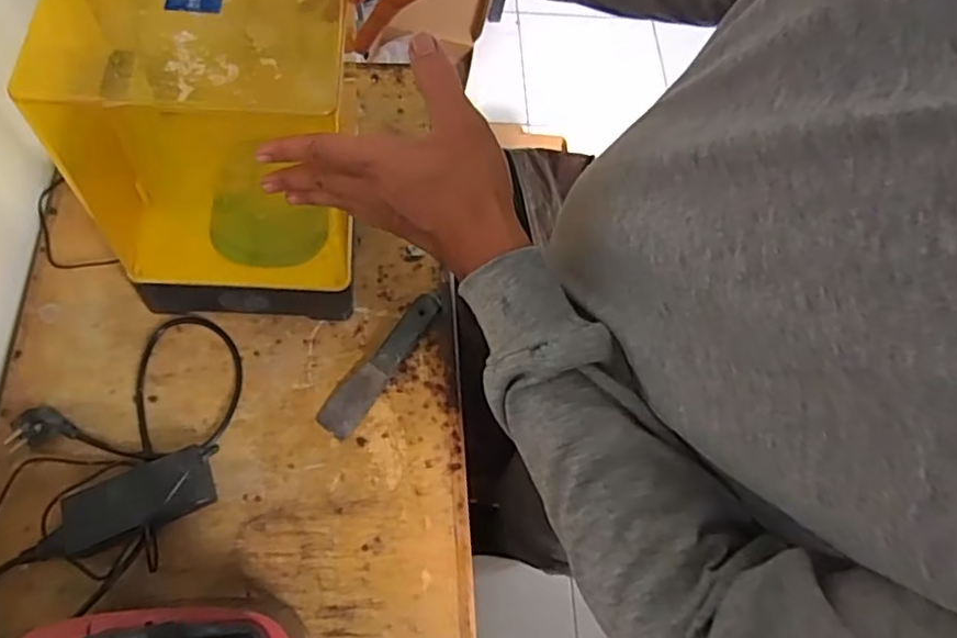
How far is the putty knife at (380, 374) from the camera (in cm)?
72.8
